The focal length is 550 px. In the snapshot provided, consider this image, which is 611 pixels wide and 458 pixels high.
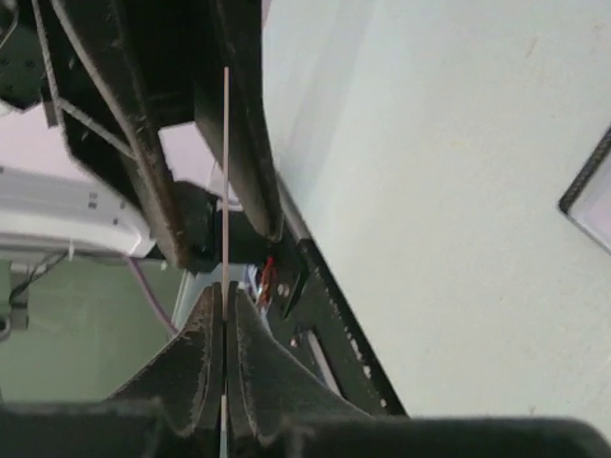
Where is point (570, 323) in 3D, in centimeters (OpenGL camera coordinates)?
(12.7, -4.6, -28.4)

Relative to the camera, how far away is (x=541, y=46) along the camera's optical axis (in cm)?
31.5

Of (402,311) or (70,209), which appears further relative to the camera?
(70,209)

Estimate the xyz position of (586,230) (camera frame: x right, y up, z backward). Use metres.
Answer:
(0.126, -0.001, -0.266)

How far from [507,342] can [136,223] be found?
35.5cm

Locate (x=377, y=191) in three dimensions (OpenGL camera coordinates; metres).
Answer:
(0.056, 0.030, -0.453)

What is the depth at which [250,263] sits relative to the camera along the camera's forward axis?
0.615 metres

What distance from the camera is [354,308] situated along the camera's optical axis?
18.50 inches

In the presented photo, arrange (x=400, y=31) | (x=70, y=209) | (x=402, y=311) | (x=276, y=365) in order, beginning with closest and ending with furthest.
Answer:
(x=276, y=365), (x=402, y=311), (x=400, y=31), (x=70, y=209)

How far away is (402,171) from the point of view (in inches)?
16.66

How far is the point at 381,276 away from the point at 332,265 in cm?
8.1

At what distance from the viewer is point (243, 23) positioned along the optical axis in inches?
6.84

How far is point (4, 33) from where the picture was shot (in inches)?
10.24

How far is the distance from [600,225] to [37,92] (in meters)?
0.293

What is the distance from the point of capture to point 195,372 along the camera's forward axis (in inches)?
3.33

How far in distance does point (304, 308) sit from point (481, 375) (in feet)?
0.779

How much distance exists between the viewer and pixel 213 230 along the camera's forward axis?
1.890 feet

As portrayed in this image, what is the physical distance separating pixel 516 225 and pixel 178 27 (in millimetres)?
218

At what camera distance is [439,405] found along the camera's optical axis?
0.363 m

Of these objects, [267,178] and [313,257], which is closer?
[267,178]

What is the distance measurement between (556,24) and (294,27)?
389 millimetres

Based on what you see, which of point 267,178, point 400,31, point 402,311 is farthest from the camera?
point 400,31

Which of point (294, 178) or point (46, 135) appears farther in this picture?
point (46, 135)
